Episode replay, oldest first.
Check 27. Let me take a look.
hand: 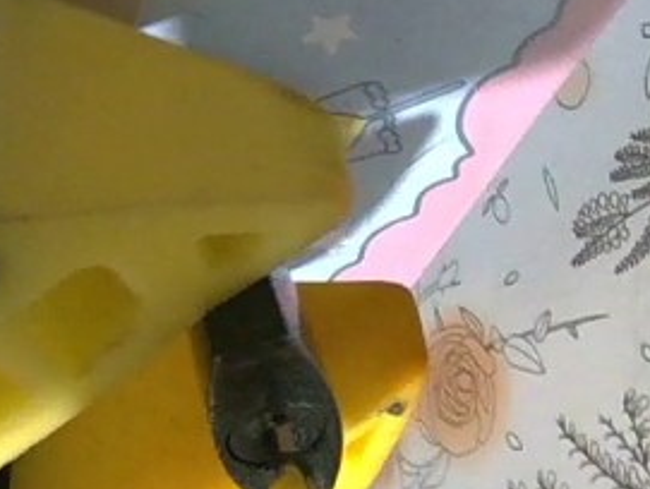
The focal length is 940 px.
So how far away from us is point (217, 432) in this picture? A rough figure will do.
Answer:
88 millimetres
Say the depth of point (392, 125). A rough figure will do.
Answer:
131 millimetres
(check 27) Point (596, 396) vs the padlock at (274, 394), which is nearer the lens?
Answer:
The padlock at (274, 394)
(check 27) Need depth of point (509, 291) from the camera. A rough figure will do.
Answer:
177 millimetres
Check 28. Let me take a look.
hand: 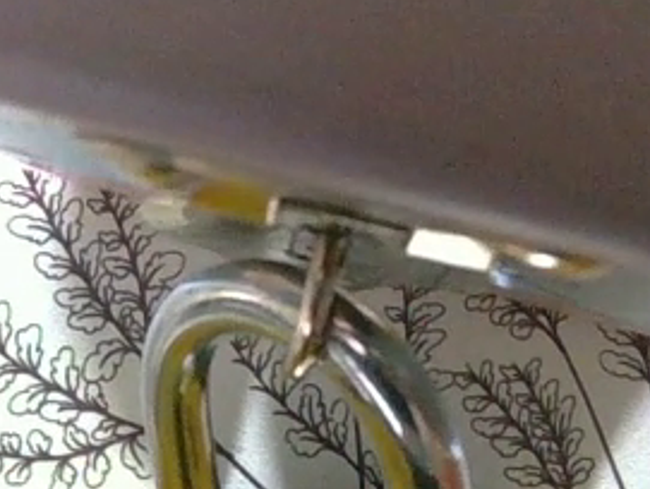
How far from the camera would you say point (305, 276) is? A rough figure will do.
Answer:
68 millimetres
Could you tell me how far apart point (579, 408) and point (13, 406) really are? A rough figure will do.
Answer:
61 millimetres
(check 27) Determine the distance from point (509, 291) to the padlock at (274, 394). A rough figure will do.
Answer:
98 millimetres
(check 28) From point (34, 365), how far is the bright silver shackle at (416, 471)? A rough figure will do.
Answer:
48 millimetres
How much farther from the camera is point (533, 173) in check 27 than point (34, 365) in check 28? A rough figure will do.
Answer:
73 millimetres
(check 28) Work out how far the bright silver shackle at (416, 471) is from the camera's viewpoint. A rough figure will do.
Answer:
70 millimetres
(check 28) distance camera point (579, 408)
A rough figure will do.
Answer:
102 millimetres
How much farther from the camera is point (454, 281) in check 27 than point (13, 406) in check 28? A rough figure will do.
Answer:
94 millimetres
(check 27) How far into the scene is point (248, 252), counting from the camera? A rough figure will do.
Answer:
87 millimetres
